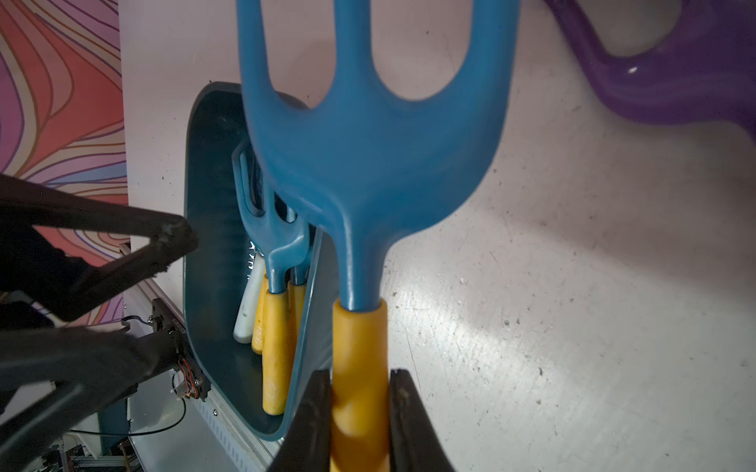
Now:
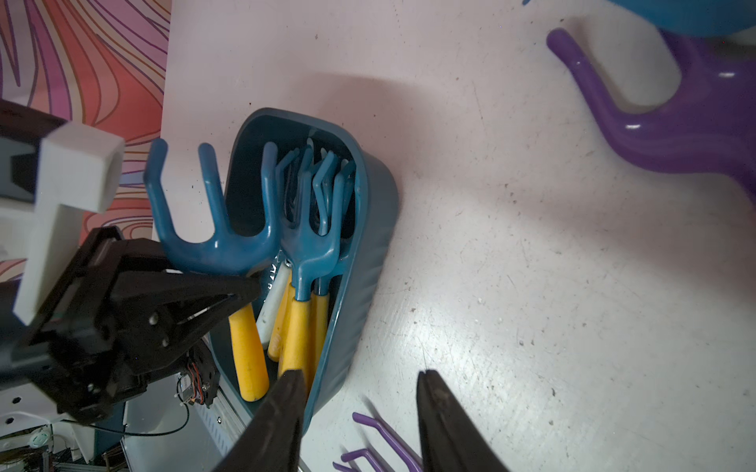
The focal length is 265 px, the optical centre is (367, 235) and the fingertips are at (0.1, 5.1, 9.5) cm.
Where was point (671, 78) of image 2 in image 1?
[669, 10]
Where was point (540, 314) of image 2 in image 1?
[525, 292]
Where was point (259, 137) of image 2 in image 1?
[215, 117]
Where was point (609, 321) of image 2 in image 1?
[598, 295]
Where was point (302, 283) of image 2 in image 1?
[274, 274]
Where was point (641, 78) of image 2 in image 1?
[634, 13]
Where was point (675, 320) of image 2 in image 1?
[670, 290]
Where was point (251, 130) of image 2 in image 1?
[205, 109]
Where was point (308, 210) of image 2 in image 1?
[273, 196]
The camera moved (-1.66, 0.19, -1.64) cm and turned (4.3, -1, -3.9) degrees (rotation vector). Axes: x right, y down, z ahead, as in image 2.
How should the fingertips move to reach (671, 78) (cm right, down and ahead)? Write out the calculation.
Same point in image 1: (669, 10)
Lens distortion: small, but non-square pixels can throw off triangulation
Depth ≈ 13.0 cm
Right of the camera ≈ 15.0 cm
Down from the camera ≈ -7.2 cm
From the fingertips = (right, down, depth) − fingertips = (15.0, -7.2, 13.0) − (0.1, 5.1, 9.5) = (14.9, -12.3, 3.5) cm
Would the fingertips close on that exact spot? no
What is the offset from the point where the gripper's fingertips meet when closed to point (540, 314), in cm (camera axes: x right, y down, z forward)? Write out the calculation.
Same point in image 1: (525, 292)
Lens distortion: small, but non-square pixels can throw off triangulation
Depth ≈ 16.3 cm
Right of the camera ≈ 10.7 cm
Down from the camera ≈ 4.6 cm
From the fingertips = (right, down, depth) − fingertips = (10.7, 4.6, 16.3) − (0.1, 5.1, 9.5) = (10.6, -0.5, 6.8) cm
Would the fingertips close on that exact spot? no
